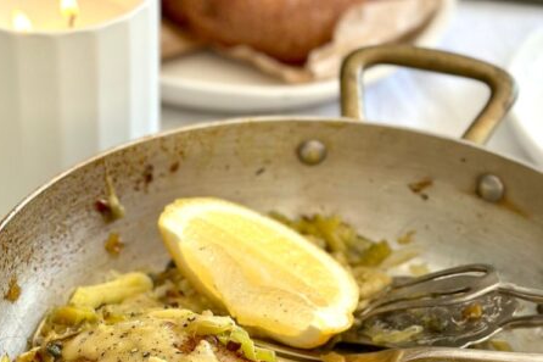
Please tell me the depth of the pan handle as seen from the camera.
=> 23.9 inches
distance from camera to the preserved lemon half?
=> 21.8 inches
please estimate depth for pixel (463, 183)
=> 23.5 inches
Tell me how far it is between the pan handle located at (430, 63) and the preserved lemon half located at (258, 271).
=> 4.7 inches
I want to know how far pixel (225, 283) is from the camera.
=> 21.7 inches
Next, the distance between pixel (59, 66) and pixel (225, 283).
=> 4.4 inches
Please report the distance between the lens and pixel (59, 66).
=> 23.3 inches
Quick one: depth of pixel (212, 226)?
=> 22.3 inches
